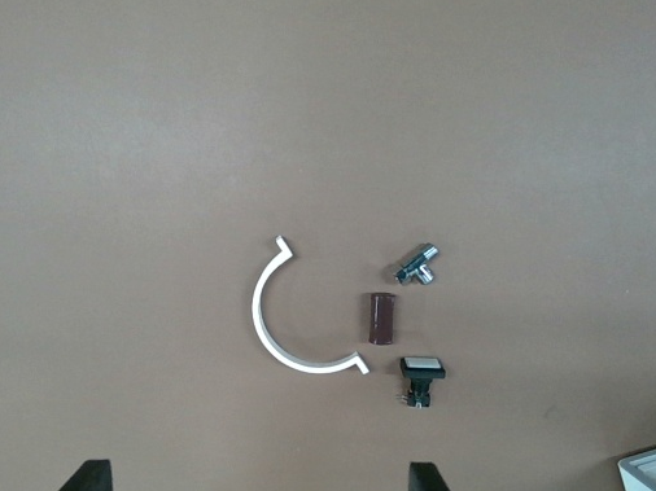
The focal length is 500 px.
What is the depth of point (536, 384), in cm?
64.1
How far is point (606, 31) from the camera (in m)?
0.565
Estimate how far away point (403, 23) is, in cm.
57.2
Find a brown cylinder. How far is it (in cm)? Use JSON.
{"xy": [381, 327], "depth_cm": 60.9}
